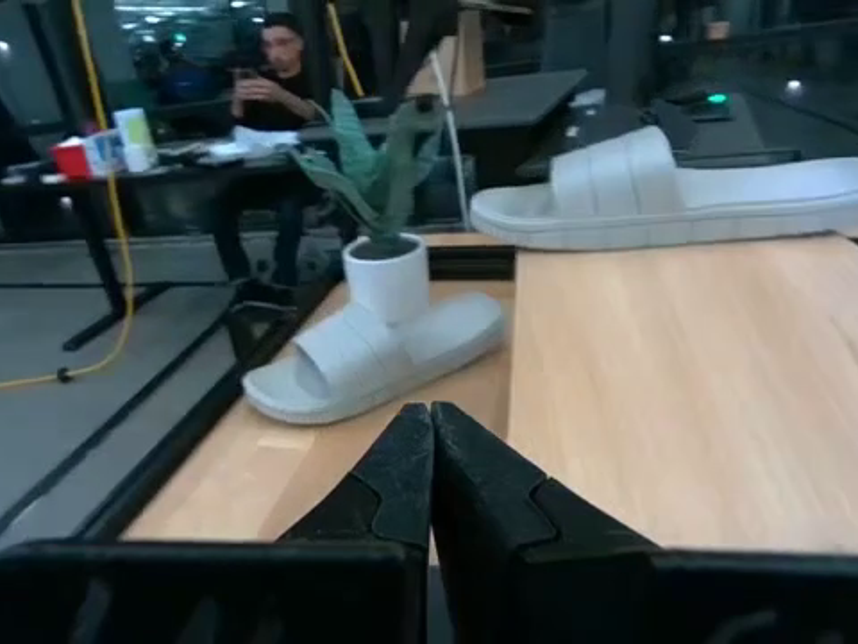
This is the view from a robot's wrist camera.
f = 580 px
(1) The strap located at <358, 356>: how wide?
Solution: Around 7.3 centimeters across.
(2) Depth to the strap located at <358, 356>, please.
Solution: 50.4 centimeters, roughly.
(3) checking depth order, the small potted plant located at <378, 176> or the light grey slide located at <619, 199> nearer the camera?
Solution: The light grey slide is closest.
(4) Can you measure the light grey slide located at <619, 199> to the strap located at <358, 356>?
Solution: Close to 24.3 centimeters.
